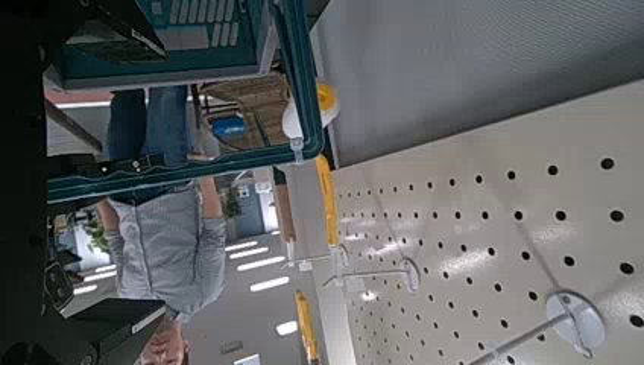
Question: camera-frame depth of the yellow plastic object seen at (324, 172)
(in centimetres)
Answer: 33.0

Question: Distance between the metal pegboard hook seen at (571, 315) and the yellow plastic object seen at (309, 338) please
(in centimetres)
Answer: 35.4

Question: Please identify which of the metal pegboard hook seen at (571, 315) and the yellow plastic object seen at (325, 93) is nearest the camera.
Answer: metal pegboard hook

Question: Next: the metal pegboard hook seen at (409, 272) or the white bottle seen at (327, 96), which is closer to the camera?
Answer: white bottle

